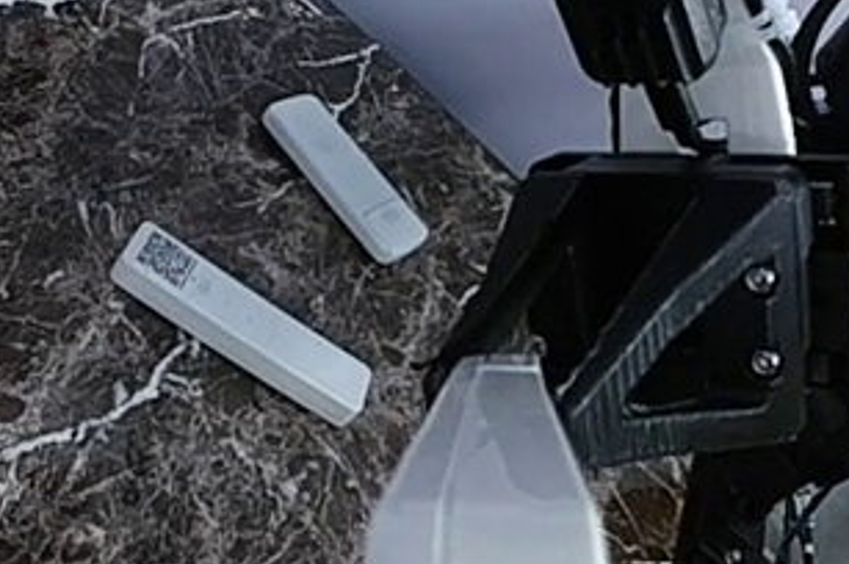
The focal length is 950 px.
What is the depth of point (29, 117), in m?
0.488
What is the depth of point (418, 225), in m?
0.644
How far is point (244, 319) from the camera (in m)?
0.476
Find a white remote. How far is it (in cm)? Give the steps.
Pixel: (363, 200)
Edges: (281, 100), (408, 253)
Size in pixels = √((408 - 281)² + (253 - 100)²) = 199 px
Real size ≈ 13.5 cm
Distance = focal length · real size / size in pixels = 950 · 13.5 / 199 = 64.4 cm
